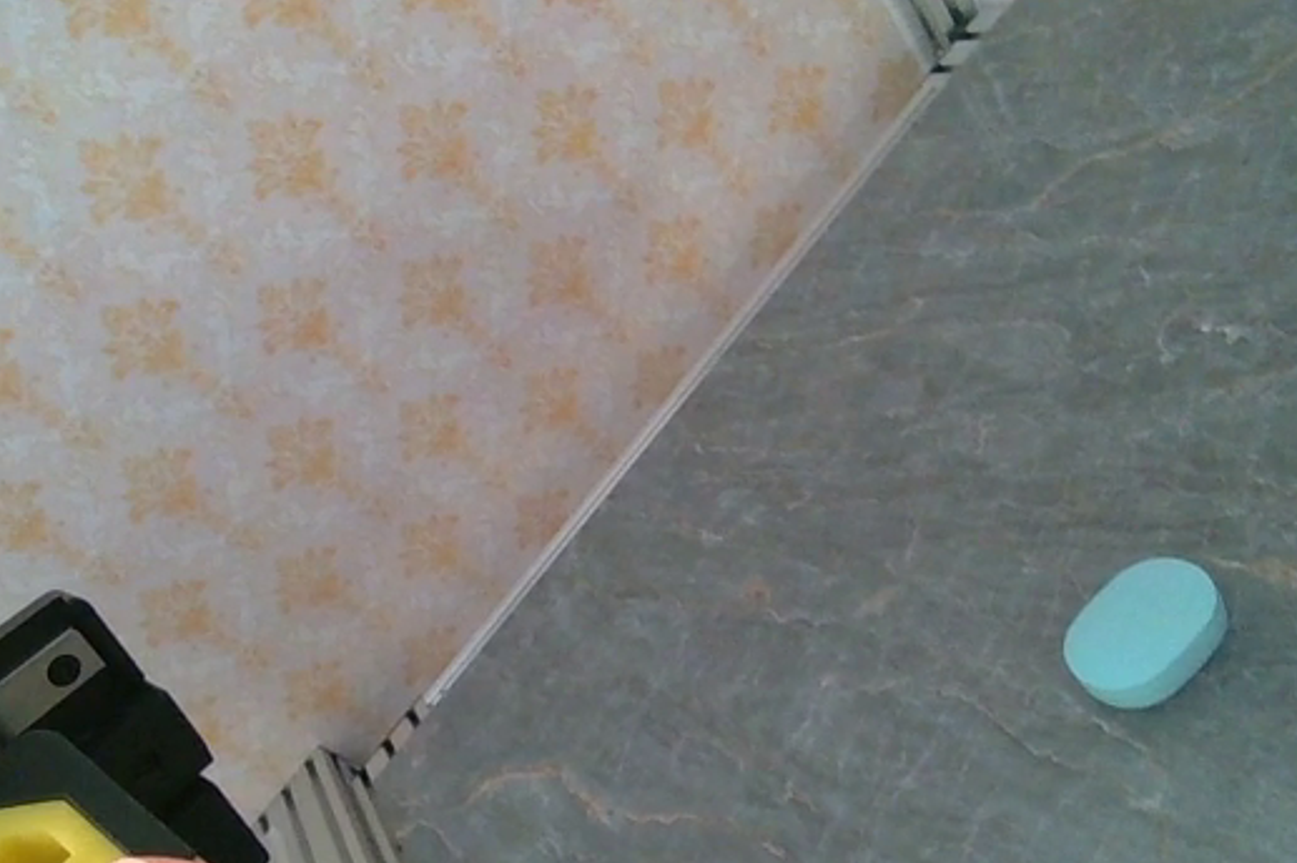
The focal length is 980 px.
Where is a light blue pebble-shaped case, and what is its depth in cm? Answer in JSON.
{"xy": [1145, 630], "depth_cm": 36.4}
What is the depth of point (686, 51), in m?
0.670
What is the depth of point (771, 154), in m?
0.728
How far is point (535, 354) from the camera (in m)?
0.717
